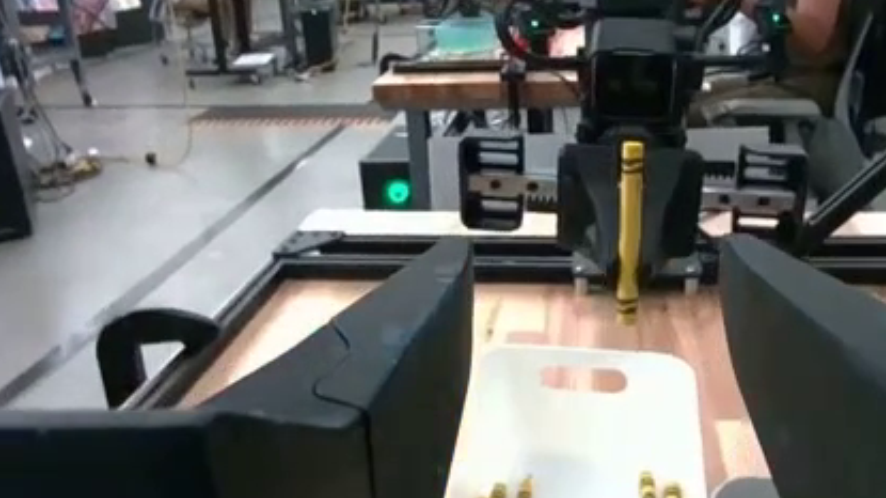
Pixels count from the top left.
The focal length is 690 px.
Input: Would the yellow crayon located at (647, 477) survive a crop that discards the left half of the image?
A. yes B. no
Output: A
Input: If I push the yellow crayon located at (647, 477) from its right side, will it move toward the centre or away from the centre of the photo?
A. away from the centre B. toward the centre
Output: B
